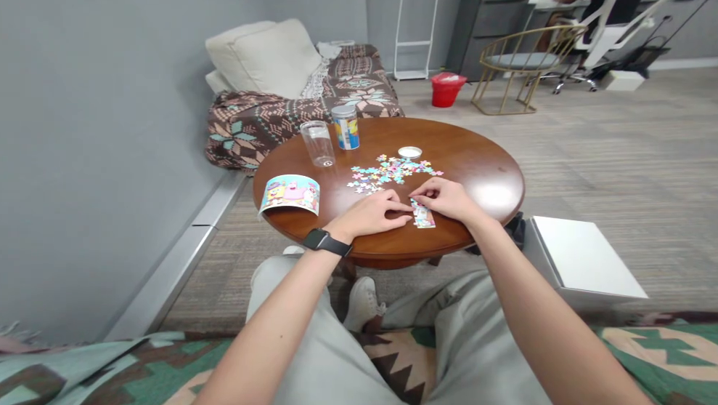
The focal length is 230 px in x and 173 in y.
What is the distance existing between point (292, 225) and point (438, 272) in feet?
2.274

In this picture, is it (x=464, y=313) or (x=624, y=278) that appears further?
(x=624, y=278)

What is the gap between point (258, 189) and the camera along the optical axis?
0.476 m

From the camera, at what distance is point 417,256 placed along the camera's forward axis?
0.359 metres

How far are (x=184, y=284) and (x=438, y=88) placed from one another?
248.5 cm

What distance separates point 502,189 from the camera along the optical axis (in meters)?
0.426

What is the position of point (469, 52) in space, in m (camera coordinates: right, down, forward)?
(1.235, -2.240, 2.439)

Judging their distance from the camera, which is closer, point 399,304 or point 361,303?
point 399,304

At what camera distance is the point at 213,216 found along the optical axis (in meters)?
1.140

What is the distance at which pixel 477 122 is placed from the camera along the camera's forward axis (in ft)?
5.899

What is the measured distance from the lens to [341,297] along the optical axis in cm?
83.5

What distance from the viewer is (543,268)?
2.462 feet

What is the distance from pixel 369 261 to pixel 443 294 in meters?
0.250

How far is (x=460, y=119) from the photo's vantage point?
6.050ft

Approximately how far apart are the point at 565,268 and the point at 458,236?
0.667 meters

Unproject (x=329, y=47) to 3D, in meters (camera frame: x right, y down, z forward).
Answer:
(-0.308, -2.138, 2.284)

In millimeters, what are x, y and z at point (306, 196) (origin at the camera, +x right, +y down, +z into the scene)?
(-94, -14, 406)

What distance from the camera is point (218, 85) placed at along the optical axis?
108.2cm

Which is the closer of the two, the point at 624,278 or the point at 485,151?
the point at 485,151

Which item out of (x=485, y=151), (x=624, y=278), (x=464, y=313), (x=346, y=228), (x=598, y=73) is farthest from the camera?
(x=598, y=73)

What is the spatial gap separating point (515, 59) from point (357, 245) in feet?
7.146

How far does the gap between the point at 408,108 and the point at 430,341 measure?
2.348m

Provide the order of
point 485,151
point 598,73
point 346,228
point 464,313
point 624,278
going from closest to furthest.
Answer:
point 346,228 < point 464,313 < point 485,151 < point 624,278 < point 598,73
